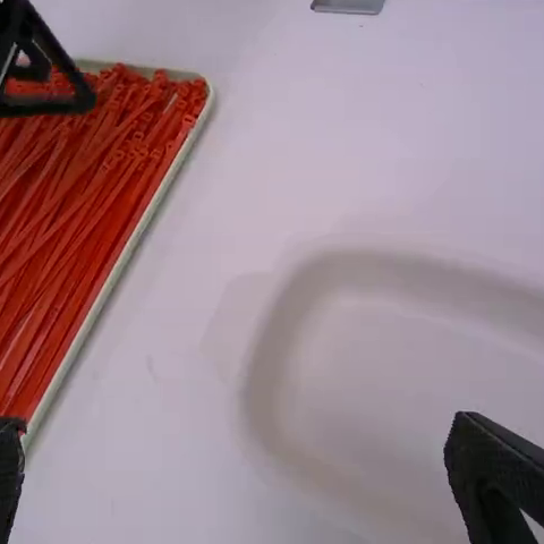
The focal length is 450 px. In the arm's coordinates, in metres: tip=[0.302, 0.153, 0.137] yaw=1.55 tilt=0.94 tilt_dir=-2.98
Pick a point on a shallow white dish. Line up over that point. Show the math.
Shallow white dish: pixel (404, 375)
Spot straight below the gripper: (314, 476)
Offset right in the picture ≈ 0.055 m
Offset up in the picture ≈ 0.051 m
Picture right, in the arm's axes = (cos(yaw), sin(yaw)) = (cos(1.55), sin(1.55)) = (0.021, 1.000)
Picture up, in the arm's axes = (-sin(yaw), cos(yaw)) = (-1.000, 0.021)
Move = offset right × picture right + offset up × picture up = 0.055 × (0.021, 1.000) + 0.051 × (-1.000, 0.021) = (-0.050, 0.056) m
Goal = tip + move = (0.302, 0.153) + (-0.050, 0.056) = (0.252, 0.209) m
Length of the move = √((-0.050)² + 0.056²) = 0.075 m
Lined up before moving (within 0.02 m)? 0.075 ≥ 0.02, so no
